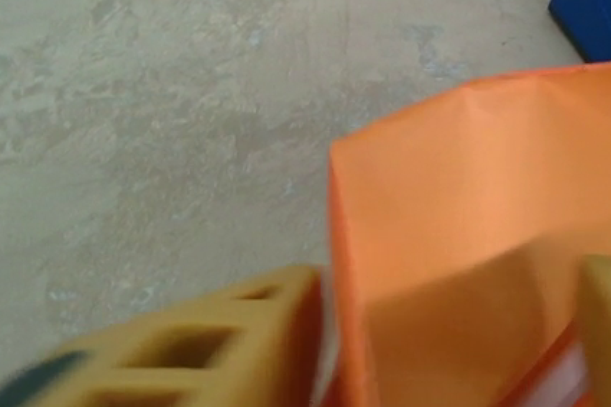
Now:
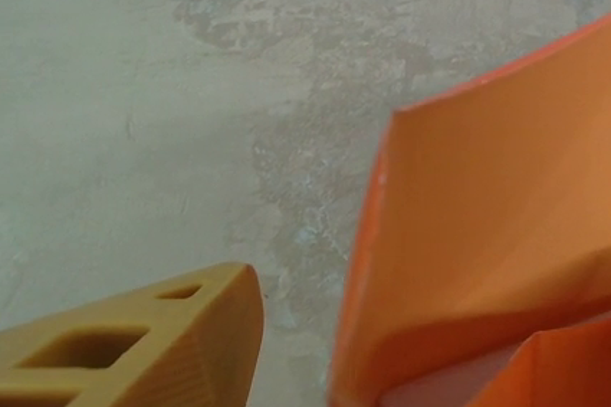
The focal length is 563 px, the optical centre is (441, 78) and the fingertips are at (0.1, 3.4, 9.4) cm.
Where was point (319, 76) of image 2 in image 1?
[129, 175]
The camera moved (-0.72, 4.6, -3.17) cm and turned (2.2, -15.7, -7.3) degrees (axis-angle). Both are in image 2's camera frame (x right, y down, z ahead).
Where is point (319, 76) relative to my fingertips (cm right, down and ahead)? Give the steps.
In image 1: (129, 175)
Lens distortion: small
Corrected for the turn = (129, 175) rotated by (-2.2, 15.7, 7.3) degrees = (297, 159)
Shift in y = 159 - 76 = 83 px
Pixels from centre = 159 - 78 = 81 px
Depth = (focal length * move down - pixels from centre * move ahead) / shift = (563 * 4.6 - 81 * (-3.17)) / 83 = (2589.8 - (-256.77)) / 83 = 2846.57 / 83 = 34.3 cm
Right of the camera = (x - centre x) * depth / focal length = (319 - 441) * 34.3 / 563 = -7.4 cm
Down from the camera = (y - centre y) * depth / focal length = (76 - 78) * 34.3 / 563 = -0.1 cm
Offset = (right, down, depth) - fingertips = (-7.4, -0.1, 34.3) - (0.1, 3.4, 9.4) = (-7.5, -3.5, 24.9) cm
Between the fingers? no
